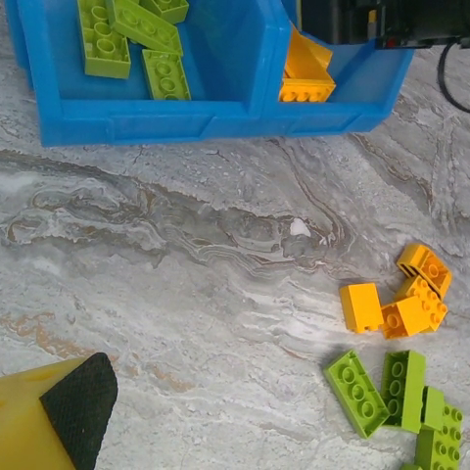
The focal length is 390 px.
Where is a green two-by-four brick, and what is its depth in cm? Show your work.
Position in the image: (438, 447)
Edges: (418, 434), (461, 438)
Size in the image = √((461 − 418)² + (438 − 434)²) = 43 px
True size ≈ 3.9 cm
Distance = focal length × true size / size in the image = 390 × 3.9 / 43 = 35.4 cm
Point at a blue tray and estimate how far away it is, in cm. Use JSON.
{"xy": [235, 41], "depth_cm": 30.1}
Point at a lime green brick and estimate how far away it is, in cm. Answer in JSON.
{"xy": [131, 20], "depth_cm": 31.1}
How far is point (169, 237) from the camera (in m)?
0.295
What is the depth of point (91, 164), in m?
0.285
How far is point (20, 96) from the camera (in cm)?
27.6
